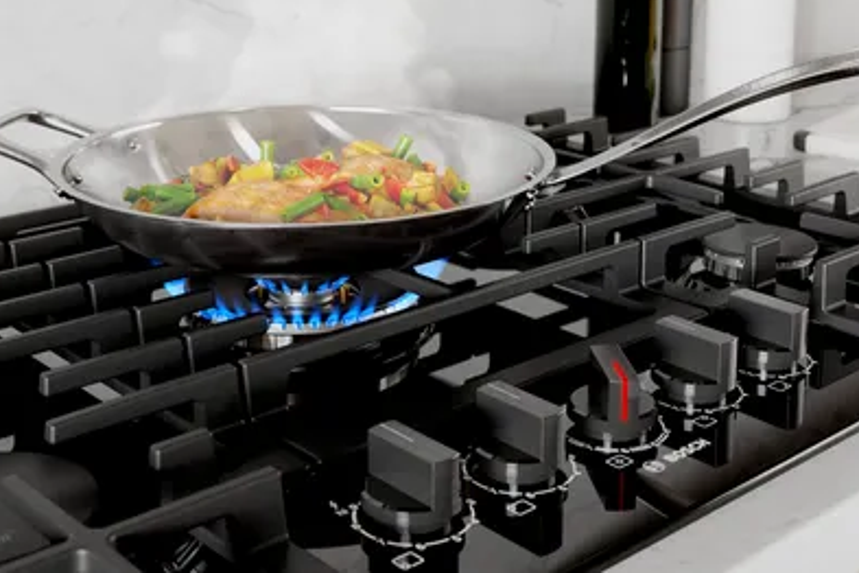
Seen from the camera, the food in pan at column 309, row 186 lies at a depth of 116 centimetres.
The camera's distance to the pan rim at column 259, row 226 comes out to 107 centimetres.
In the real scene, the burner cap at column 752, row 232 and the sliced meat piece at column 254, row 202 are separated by 30 centimetres, point to point.
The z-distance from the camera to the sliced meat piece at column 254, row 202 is 114 centimetres.
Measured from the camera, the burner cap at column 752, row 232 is 125 centimetres away.
